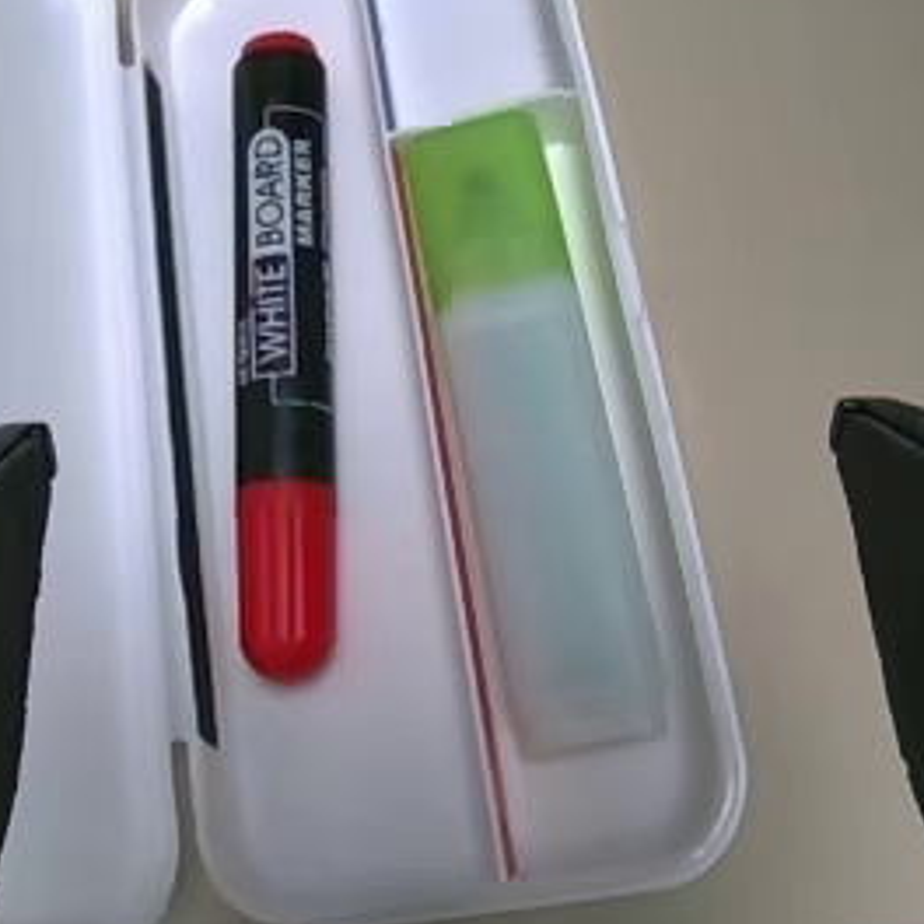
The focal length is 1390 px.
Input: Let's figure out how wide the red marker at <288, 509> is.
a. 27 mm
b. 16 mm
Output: b
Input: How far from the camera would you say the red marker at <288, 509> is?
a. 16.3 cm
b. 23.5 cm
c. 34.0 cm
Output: b
